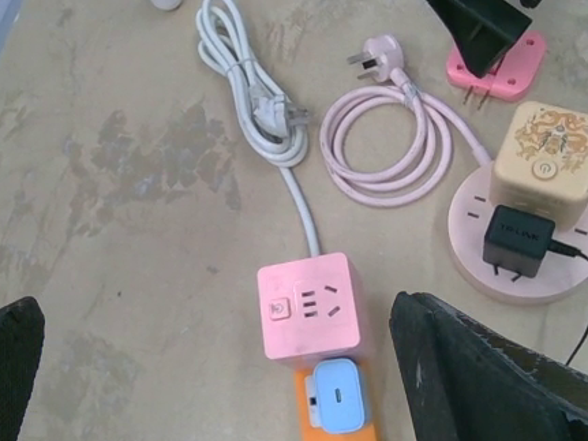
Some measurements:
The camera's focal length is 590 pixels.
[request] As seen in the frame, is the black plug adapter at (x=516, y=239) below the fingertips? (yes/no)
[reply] No
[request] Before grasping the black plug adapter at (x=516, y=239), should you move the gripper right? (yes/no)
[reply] Yes
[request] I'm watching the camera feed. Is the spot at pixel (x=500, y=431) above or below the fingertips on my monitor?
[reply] Below
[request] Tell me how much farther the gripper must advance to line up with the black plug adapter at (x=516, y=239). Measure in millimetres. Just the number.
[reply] 135
